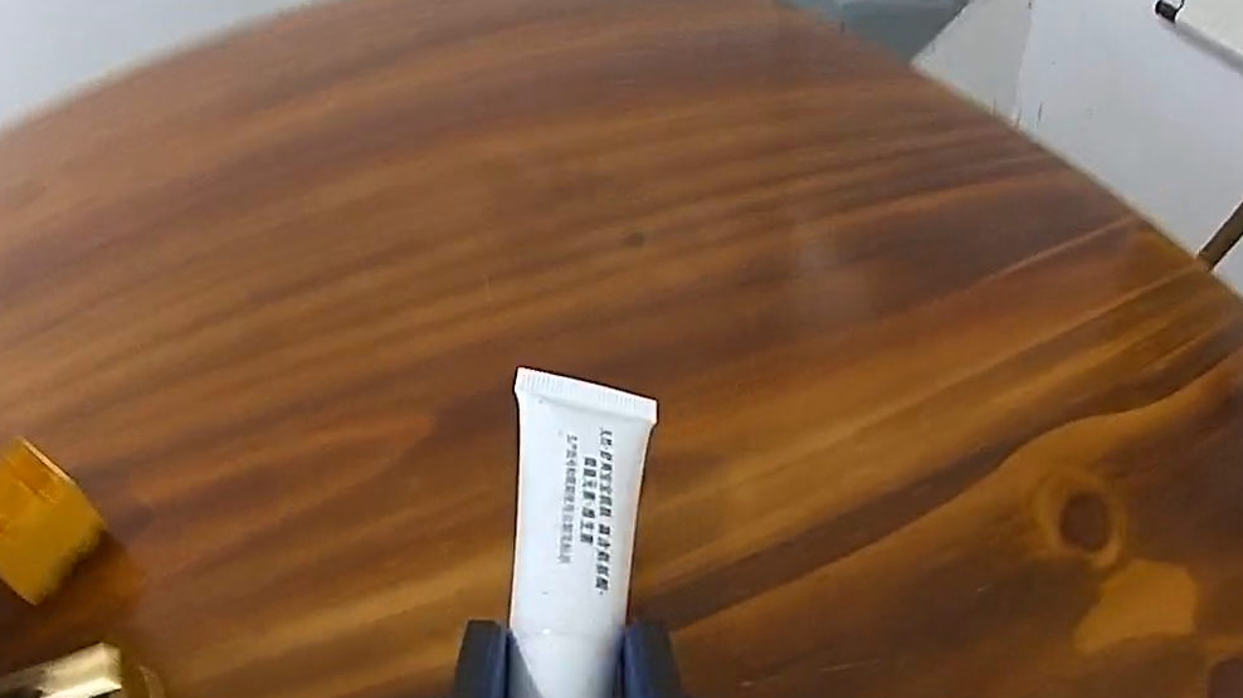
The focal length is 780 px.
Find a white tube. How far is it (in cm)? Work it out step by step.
Pixel: (570, 560)
Endpoints: (512, 575), (631, 579)
Apparent size = sqrt((631 - 512)^2 + (579 - 575)^2) = 119 px
Physical size: about 1.9 cm
Depth = focal length * physical size / apparent size = 780 * 1.9 / 119 = 12.5 cm
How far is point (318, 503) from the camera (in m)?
0.183
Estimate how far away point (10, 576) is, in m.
0.157
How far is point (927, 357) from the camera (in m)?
0.196
